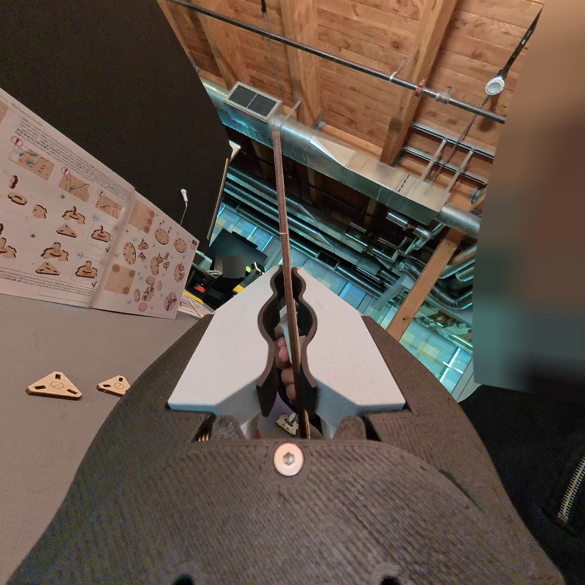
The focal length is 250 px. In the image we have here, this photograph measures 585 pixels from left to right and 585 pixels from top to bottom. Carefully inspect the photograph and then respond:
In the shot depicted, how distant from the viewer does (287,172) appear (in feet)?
15.78

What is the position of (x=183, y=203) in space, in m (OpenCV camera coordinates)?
(-0.210, -0.170, 0.473)

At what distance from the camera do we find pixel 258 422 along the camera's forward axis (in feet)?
1.01

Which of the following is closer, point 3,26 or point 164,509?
point 164,509

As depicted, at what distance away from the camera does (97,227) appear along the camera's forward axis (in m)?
0.30

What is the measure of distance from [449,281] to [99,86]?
4384mm

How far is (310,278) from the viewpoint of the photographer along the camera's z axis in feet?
0.41

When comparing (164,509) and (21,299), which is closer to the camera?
(164,509)

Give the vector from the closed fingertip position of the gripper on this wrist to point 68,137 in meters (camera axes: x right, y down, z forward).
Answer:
(-0.242, -0.153, 0.113)

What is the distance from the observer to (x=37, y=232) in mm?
248

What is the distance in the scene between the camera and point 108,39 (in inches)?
11.50

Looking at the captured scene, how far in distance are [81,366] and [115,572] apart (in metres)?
0.23

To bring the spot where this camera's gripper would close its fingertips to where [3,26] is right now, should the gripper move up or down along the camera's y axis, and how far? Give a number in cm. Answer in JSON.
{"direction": "up", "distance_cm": 21.2}

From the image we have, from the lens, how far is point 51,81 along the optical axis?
245 mm

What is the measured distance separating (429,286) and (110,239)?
3.25 m

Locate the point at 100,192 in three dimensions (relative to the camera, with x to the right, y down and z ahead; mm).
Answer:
(-231, -121, 295)

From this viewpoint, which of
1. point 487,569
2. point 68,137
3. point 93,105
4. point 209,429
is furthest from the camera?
point 93,105

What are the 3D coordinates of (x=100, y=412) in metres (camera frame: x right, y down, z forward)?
(-0.138, 0.086, 0.177)

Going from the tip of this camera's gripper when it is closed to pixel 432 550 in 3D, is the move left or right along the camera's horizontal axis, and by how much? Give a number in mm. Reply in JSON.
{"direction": "right", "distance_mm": 22}

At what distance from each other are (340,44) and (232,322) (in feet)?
11.73

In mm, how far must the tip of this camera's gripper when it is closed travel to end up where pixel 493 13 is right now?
2922

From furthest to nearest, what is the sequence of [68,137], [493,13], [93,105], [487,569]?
[493,13]
[93,105]
[68,137]
[487,569]

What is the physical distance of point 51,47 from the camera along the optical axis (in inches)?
9.51

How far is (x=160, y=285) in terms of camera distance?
1.394 ft

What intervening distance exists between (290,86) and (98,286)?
13.472 feet

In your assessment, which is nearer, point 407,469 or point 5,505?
point 407,469

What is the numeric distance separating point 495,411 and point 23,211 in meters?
0.57
